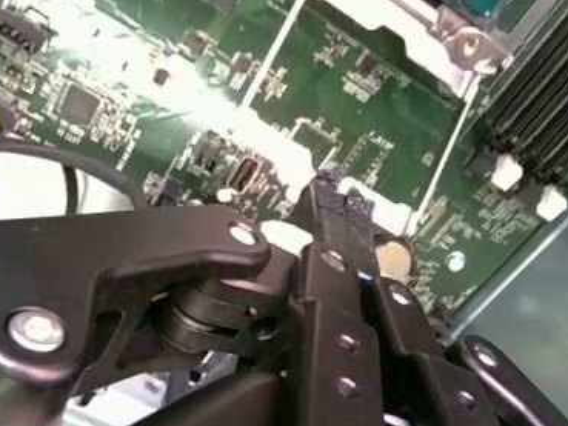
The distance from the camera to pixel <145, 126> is 21.3 cm.
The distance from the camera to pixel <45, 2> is 19.6 cm.
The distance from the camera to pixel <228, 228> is 11.6 cm.
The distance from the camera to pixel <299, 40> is 20.0 cm.
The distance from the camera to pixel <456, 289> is 24.1 cm.
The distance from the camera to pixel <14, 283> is 7.4 cm.
